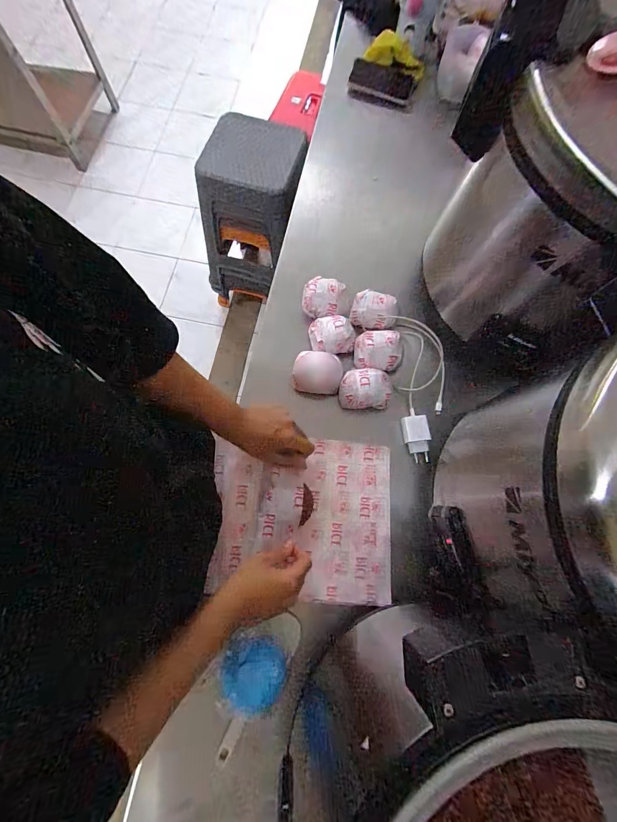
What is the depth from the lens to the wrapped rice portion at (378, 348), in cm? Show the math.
Opposite edges: (353, 351), (402, 351)
Physical span across the view ≈ 8.7 cm
Apparent span = 402 - 353 = 49 px
Focal length ≈ 350 px
Distance from the camera = focal length * physical span / apparent span = 350 * 8.7 / 49 = 62.1 cm
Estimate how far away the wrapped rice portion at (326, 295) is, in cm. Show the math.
Opposite edges: (302, 297), (345, 297)
Physical span across the view ≈ 7.8 cm
Apparent span = 345 - 302 = 43 px
Distance from the camera = focal length * physical span / apparent span = 350 * 7.8 / 43 = 63.5 cm
